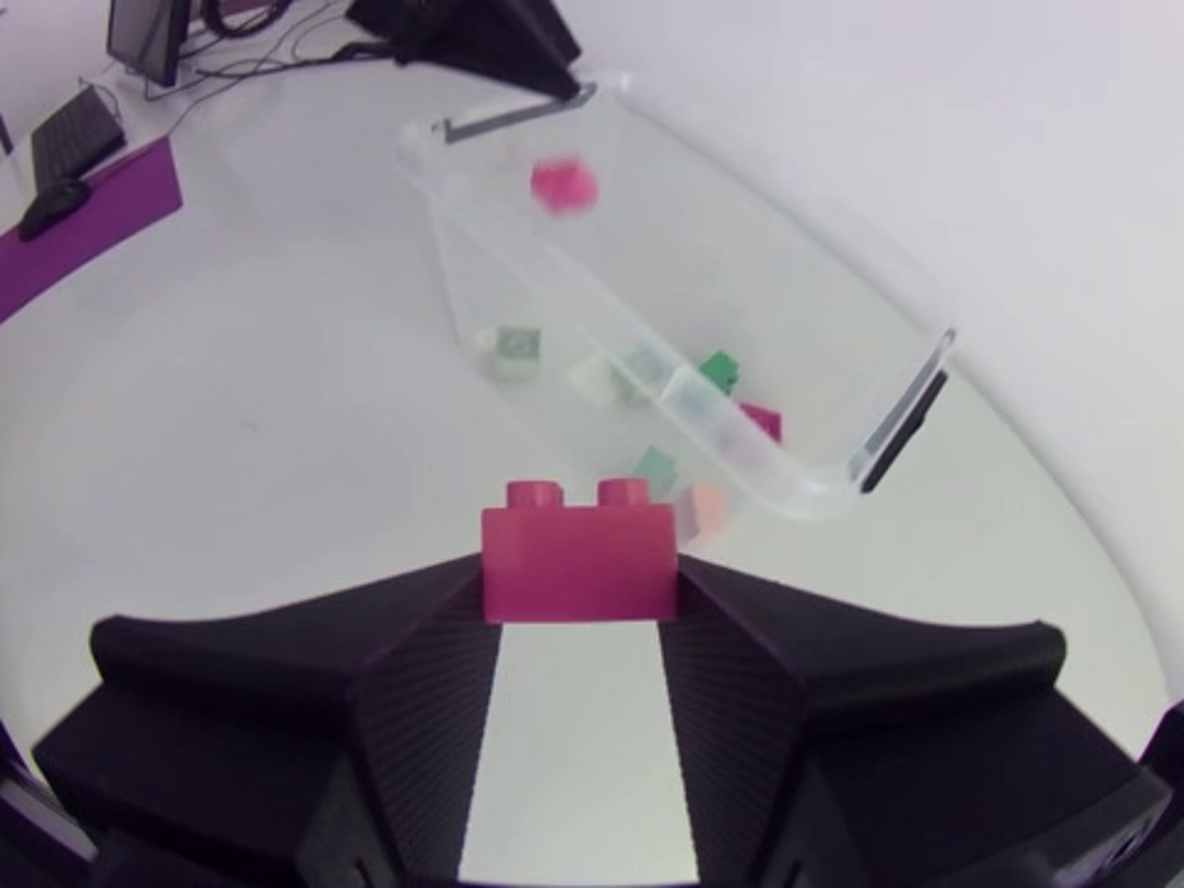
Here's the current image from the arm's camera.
If I'm looking through this camera, how far away is the held red brick at (578, 553)? Use a full sentence.
The camera sees the held red brick at (578, 553) at a depth of 8.8 cm.
Not the length, the width: how wide is the held red brick at (578, 553)? Use a full sentence.
The estimated width of the held red brick at (578, 553) is 1.9 cm.
The held red brick at (578, 553) — how long is it? Use a full sentence.
The longest measurement of the held red brick at (578, 553) is around 3.1 cm.
